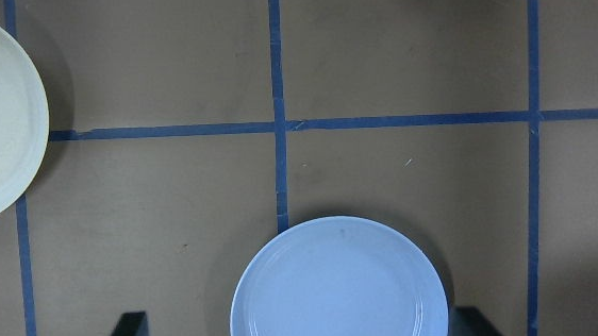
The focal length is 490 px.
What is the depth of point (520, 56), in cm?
46.0
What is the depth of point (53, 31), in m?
0.46
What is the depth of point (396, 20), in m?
0.46
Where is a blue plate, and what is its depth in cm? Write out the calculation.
Position in the image: (339, 307)
Edge pixels: (231, 306), (447, 306)
Span in pixels = 447 - 231 = 216 px
Physical span: about 19.9 cm
Depth = focal length * physical span / span in pixels = 490 * 19.9 / 216 = 45.1 cm
